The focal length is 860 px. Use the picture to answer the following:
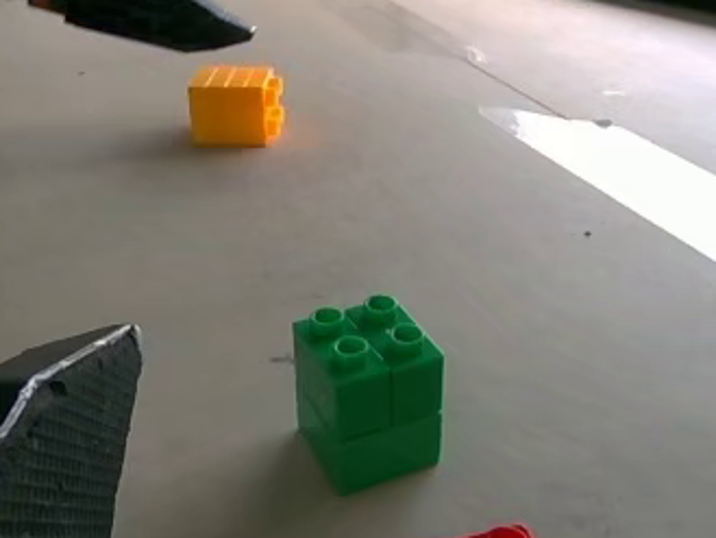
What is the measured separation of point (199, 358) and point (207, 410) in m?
0.026

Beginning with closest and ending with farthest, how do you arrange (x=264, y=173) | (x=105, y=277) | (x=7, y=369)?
(x=7, y=369) → (x=105, y=277) → (x=264, y=173)

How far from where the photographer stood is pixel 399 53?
563mm

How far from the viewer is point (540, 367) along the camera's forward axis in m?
0.278

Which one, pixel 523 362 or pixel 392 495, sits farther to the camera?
pixel 523 362

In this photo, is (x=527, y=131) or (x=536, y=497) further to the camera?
(x=527, y=131)

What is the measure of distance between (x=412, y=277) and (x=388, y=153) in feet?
0.380

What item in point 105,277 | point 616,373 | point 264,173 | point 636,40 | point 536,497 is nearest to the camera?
point 536,497

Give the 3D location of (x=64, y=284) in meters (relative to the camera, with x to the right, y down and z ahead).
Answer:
(-0.110, 0.006, 0.324)

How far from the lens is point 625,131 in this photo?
446mm

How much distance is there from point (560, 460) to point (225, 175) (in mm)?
226

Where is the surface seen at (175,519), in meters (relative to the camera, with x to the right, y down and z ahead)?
(-0.048, 0.066, 0.228)

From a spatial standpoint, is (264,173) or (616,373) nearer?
(616,373)

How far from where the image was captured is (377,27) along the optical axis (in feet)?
2.022

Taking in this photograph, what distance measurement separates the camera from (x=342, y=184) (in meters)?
0.396

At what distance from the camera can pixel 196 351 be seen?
288mm

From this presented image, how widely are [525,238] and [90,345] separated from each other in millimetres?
278

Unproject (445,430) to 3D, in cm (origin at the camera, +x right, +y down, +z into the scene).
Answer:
(2.5, 4.7, 25.4)

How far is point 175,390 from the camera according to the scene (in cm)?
27.2

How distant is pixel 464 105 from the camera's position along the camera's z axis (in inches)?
18.91

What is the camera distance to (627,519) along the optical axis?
0.728 ft

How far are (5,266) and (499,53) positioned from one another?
0.350m

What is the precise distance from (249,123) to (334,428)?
9.20 inches
